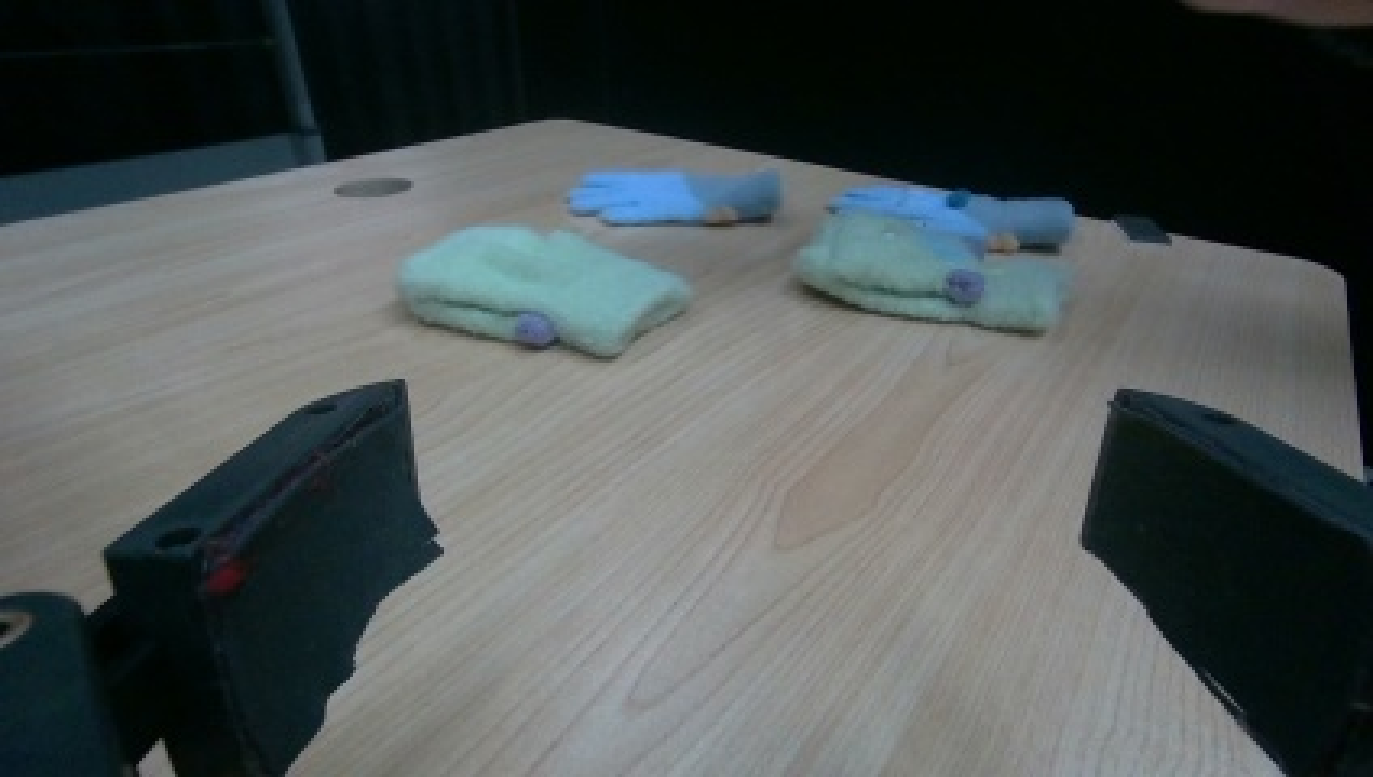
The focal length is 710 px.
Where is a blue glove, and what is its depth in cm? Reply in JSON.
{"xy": [623, 195], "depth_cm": 43.2}
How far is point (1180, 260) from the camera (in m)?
0.384
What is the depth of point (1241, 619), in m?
0.070
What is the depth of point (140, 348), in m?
0.274
